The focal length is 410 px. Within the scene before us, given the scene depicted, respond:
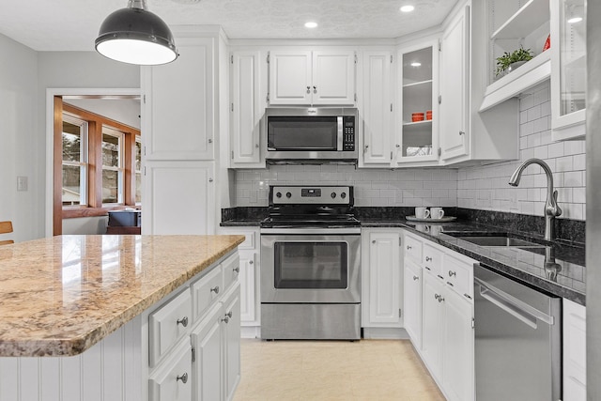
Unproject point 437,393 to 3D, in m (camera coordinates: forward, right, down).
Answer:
(2.38, 0.79, 1.12)

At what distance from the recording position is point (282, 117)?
3.42 meters

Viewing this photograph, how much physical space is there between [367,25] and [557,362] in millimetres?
2798

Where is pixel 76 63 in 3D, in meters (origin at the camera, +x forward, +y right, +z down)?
(3.83, -2.08, -1.28)

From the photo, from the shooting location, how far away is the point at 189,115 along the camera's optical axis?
329 cm

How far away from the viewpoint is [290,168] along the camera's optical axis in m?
3.85

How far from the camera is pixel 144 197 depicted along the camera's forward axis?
3.33 meters

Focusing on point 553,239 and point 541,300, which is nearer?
point 541,300

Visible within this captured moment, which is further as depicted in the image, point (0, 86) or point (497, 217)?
point (0, 86)

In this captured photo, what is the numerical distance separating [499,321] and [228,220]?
2.48m

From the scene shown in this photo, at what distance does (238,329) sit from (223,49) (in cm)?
227

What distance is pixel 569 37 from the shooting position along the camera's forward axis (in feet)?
4.79

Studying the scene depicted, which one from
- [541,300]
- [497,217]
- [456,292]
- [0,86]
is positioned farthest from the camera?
[0,86]

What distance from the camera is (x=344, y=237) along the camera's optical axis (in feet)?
10.5

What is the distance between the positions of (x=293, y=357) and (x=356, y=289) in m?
0.70

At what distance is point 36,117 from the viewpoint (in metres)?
3.80

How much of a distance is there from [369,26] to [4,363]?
3.14 meters

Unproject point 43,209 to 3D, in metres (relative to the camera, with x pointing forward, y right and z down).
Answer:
(3.85, -2.40, 0.09)

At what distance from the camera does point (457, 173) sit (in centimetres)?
377

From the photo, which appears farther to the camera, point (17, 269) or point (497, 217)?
point (497, 217)

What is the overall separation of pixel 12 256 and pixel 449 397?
210 centimetres

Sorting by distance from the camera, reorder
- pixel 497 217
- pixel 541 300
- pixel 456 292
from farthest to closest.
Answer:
pixel 497 217
pixel 456 292
pixel 541 300

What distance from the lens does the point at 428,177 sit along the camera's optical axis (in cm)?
381
